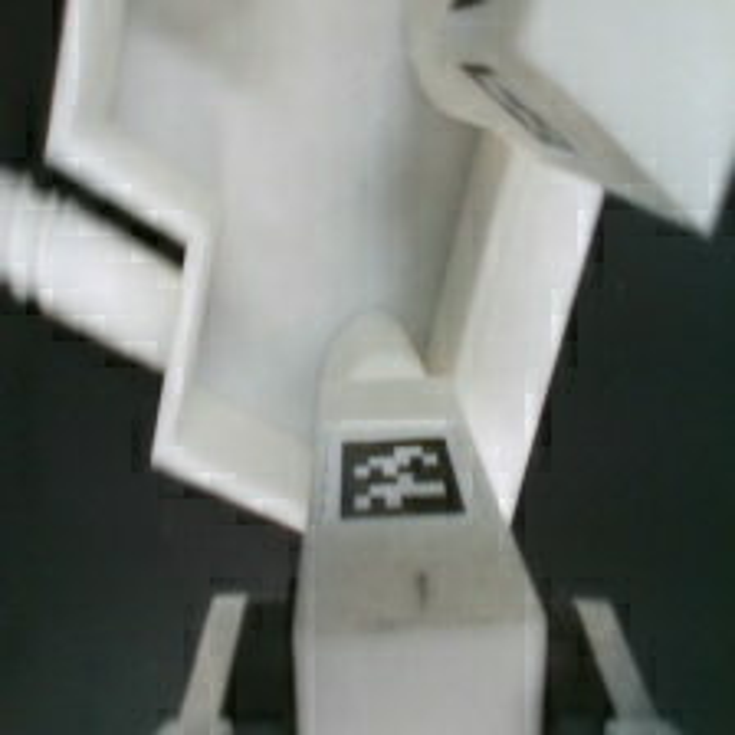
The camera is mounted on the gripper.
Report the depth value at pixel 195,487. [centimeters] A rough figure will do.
~16 cm
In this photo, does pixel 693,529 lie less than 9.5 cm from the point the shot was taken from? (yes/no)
no
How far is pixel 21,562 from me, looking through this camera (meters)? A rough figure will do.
~0.15 m
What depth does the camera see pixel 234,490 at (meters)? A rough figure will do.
~0.13 m
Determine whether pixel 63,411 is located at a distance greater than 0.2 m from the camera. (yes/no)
no
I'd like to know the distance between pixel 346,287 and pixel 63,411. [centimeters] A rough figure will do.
~8 cm
